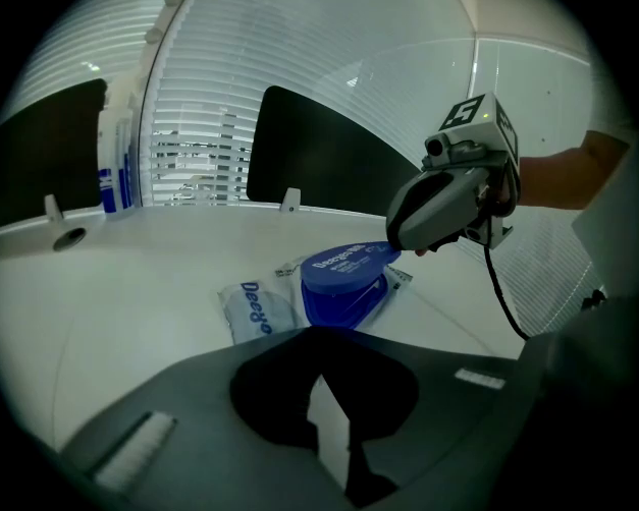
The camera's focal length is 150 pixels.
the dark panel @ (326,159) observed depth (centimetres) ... 32.3
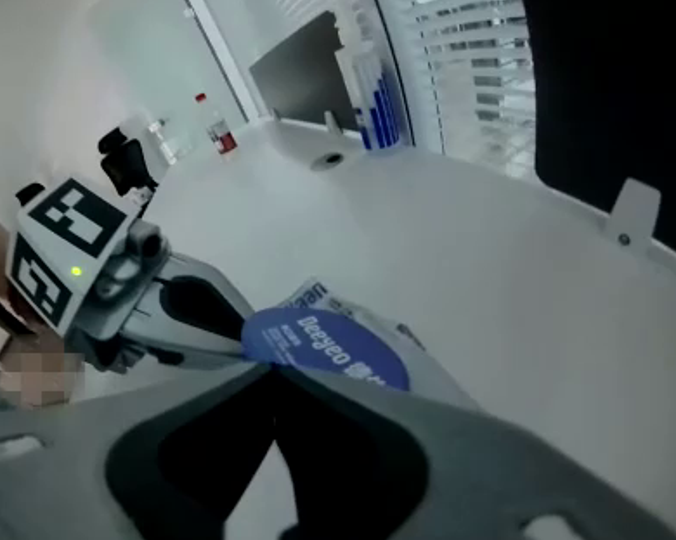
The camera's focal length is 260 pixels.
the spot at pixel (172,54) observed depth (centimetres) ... 134.8
